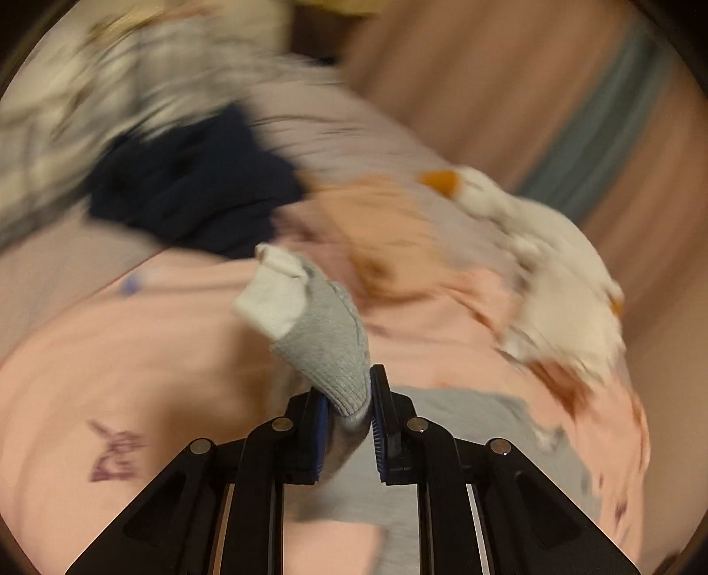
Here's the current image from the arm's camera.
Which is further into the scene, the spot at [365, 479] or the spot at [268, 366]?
The spot at [268, 366].
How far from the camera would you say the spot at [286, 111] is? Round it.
0.46 meters.
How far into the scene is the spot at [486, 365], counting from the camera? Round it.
0.37 meters.
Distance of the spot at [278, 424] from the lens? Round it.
0.07 meters.
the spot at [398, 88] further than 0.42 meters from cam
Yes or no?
Yes.
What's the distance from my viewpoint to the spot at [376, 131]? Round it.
0.76 meters.
